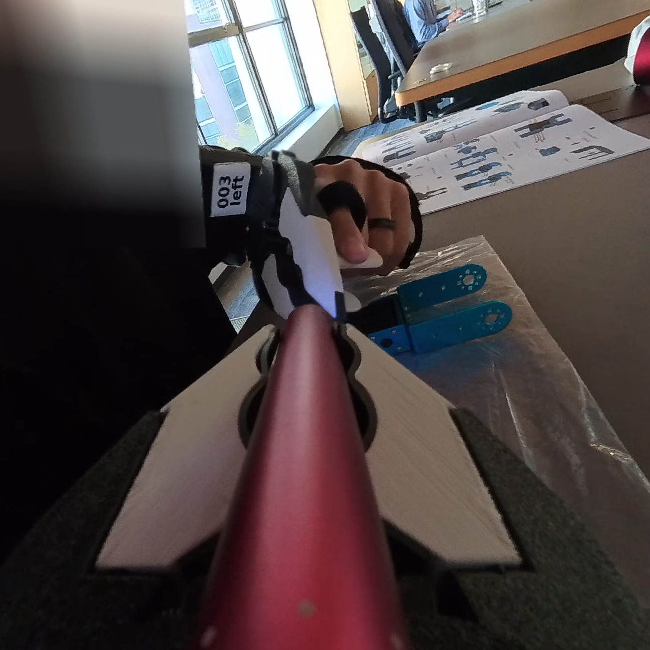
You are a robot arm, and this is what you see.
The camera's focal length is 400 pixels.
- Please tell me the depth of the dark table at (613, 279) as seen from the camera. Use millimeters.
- 283 mm, roughly.
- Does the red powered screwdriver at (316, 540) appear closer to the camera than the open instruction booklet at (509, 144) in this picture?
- yes
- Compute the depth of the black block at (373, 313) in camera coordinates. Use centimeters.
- Roughly 30.1 cm.
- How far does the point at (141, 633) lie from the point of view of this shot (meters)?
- 0.046 m or so.
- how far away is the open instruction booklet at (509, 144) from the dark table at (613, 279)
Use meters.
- My estimate is 0.337 m.
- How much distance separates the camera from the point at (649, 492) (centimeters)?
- Its depth is about 16.4 cm.
